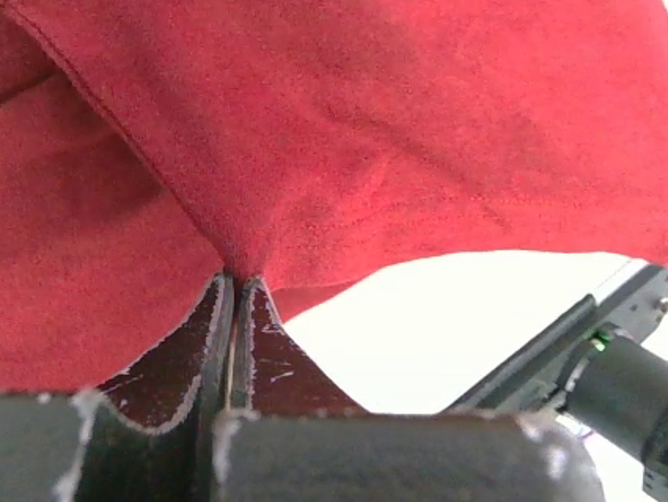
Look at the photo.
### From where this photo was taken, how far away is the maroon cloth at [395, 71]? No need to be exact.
Around 17 cm.

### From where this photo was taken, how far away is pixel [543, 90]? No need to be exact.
Around 21 cm.

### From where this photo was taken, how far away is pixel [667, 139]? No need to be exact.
Around 23 cm.

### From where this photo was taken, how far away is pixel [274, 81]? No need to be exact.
Around 16 cm.

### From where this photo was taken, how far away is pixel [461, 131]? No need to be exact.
Around 20 cm.

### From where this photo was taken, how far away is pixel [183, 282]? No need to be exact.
Around 20 cm.

